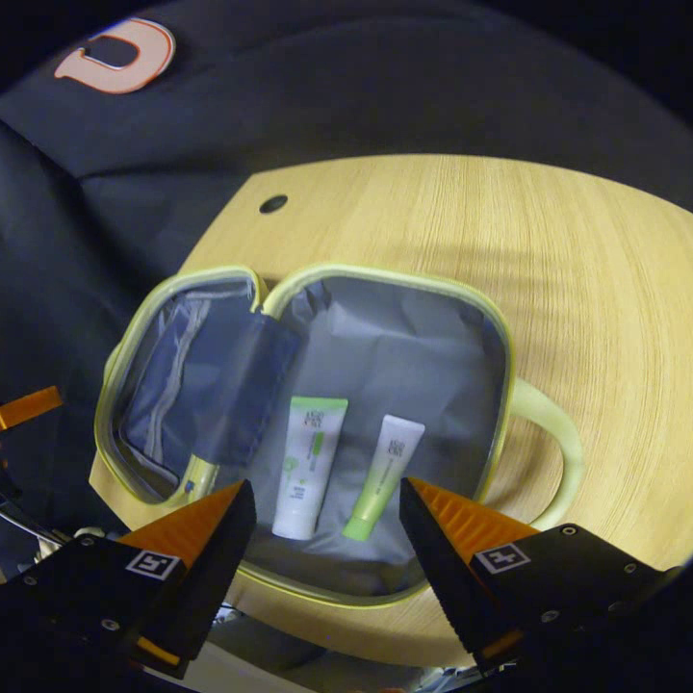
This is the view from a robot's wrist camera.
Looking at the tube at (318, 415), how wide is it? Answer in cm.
~4.1cm
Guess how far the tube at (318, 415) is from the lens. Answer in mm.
~273mm
